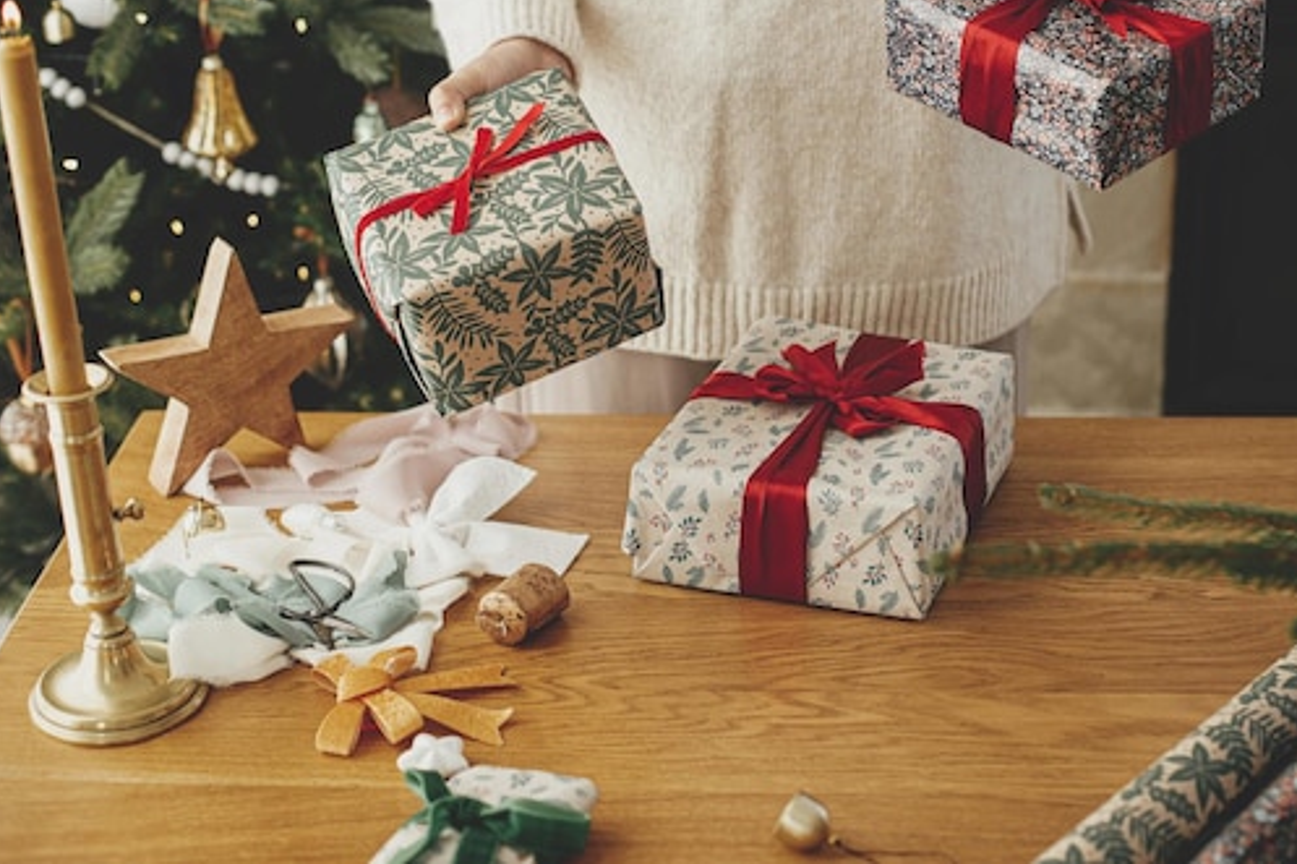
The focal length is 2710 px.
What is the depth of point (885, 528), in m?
1.392
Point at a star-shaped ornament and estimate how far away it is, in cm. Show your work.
Location: (225, 369)
Edges: (150, 478), (306, 306)
Apparent span = sqrt((306 - 150)**2 + (478 - 306)**2) = 232 px
Physical span ~ 13.3 cm
Depth = focal length * physical span / apparent span = 2710 * 13.3 / 232 = 155.4 cm
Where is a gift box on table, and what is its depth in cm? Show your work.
Location: (820, 471)
Edges: (622, 533), (1013, 413)
Apparent span = sqrt((1013 - 622)**2 + (533 - 413)**2) = 409 px
Physical span ~ 21.7 cm
Depth = focal length * physical span / apparent span = 2710 * 21.7 / 409 = 143.8 cm
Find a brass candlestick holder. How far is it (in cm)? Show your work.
Location: (103, 588)
Edges: (87, 366), (121, 742)
Apparent span = sqrt((121 - 87)**2 + (742 - 366)**2) = 378 px
Physical span ~ 18.5 cm
Depth = focal length * physical span / apparent span = 2710 * 18.5 / 378 = 132.6 cm
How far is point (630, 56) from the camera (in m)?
1.672
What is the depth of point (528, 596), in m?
1.396
